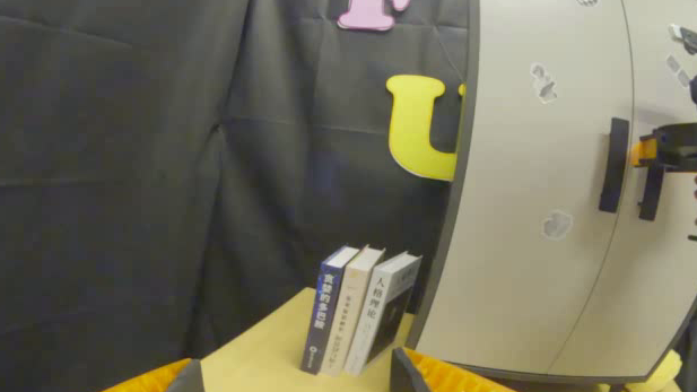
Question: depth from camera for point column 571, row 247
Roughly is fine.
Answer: about 50cm

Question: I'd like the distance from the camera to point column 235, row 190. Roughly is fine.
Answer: about 111cm

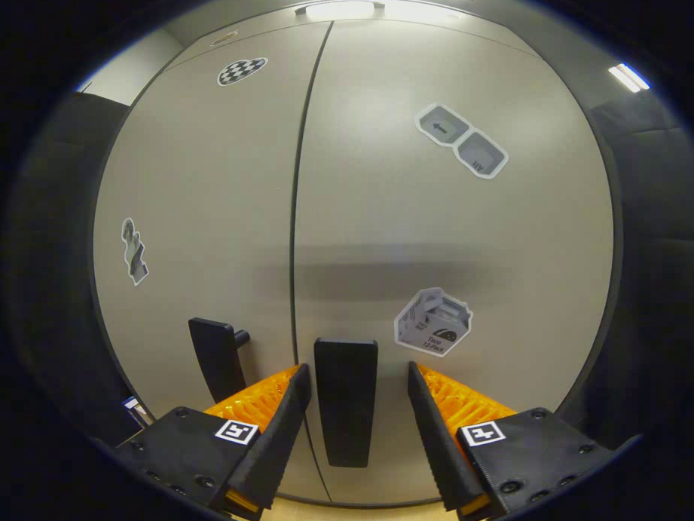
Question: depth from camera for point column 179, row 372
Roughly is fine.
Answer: about 15cm

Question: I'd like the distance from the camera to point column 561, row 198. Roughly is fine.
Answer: about 11cm

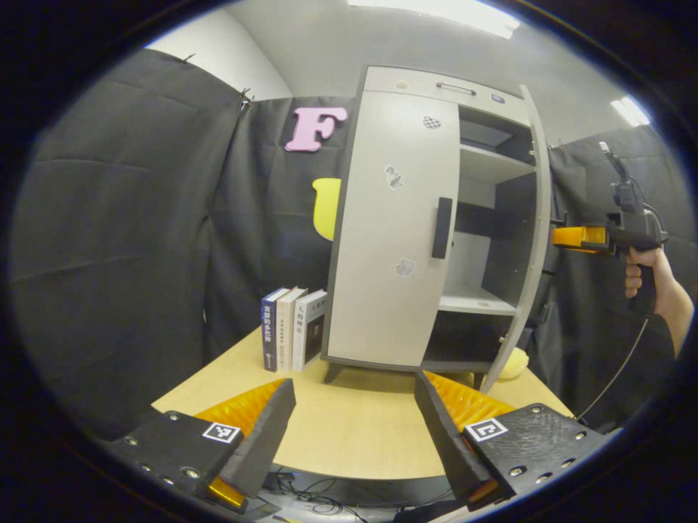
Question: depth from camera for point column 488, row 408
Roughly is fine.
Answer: about 8cm

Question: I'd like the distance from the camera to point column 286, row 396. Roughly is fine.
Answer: about 12cm

